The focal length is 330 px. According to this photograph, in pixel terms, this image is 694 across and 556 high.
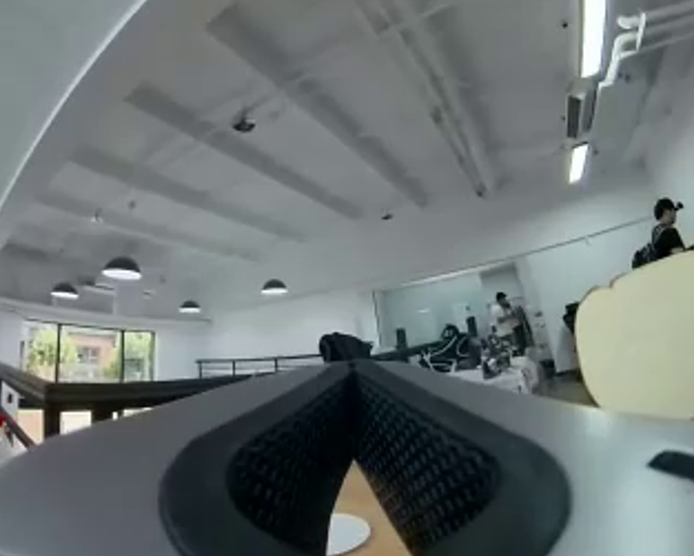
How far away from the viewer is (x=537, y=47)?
100.98 inches

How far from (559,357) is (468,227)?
2.906 meters

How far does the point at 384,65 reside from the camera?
2.898 meters

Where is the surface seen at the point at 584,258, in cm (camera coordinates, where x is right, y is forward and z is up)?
(418.9, 524.0, 19.9)

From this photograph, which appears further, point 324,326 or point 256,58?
point 324,326

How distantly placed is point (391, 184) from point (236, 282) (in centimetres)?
454.1

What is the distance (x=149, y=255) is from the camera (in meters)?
6.701

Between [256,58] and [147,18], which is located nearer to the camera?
[147,18]

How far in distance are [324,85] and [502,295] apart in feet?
16.163

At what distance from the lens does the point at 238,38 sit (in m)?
2.338

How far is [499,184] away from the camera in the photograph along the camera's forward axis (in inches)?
229.93

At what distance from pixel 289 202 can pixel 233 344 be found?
3.671 m

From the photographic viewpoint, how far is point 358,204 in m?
6.459

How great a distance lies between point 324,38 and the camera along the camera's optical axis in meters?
2.531

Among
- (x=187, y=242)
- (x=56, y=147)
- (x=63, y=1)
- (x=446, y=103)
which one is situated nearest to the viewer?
(x=56, y=147)

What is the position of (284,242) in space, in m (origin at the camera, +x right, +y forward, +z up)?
(-1.445, 7.700, 0.803)

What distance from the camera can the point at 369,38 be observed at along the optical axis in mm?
2556

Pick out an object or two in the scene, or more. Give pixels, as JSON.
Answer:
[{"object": "plate", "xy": [344, 537]}, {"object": "bread", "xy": [677, 353]}]
